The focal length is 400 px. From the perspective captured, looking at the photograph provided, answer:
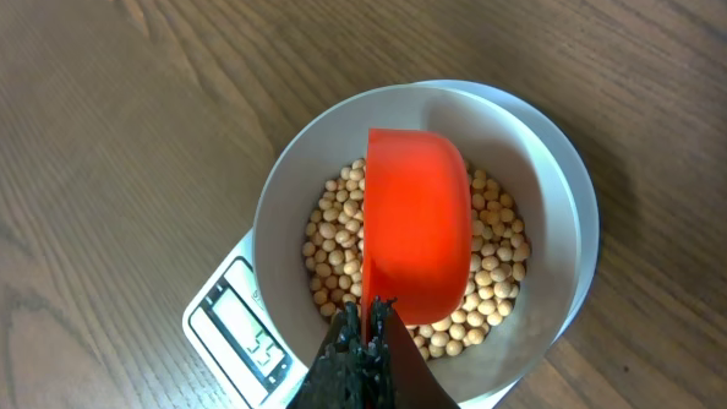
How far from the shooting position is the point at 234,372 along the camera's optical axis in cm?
22.1

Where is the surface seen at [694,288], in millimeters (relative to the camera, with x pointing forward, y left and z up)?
(192, -158, -40)

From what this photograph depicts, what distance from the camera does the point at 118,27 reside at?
0.32m

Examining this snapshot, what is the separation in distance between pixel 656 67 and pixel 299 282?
0.721 feet

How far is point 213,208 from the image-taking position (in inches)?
10.39

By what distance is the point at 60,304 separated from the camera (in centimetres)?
27.8

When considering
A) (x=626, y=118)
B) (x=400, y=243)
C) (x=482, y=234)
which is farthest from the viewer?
(x=626, y=118)

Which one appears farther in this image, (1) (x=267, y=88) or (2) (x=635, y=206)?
(1) (x=267, y=88)

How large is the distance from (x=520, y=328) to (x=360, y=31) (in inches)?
8.22

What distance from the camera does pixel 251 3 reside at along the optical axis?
0.29m

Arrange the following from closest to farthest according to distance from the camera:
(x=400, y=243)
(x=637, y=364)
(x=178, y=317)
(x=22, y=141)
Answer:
(x=400, y=243) < (x=637, y=364) < (x=178, y=317) < (x=22, y=141)

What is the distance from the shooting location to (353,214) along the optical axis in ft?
0.60

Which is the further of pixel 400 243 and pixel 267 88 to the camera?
pixel 267 88

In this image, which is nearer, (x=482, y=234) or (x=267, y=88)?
(x=482, y=234)

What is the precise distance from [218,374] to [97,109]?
0.23m

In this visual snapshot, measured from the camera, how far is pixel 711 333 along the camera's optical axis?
186 millimetres

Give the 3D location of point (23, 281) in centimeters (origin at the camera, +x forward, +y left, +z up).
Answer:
(29.1, 25.5, -5.8)

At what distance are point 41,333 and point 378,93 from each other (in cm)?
29.7

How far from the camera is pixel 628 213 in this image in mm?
204

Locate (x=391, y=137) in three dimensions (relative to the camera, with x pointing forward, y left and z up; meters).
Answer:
(0.117, -0.008, 0.020)

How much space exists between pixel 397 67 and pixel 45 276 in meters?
0.29

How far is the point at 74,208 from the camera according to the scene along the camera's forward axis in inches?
11.54

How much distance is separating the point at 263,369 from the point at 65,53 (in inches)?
12.56
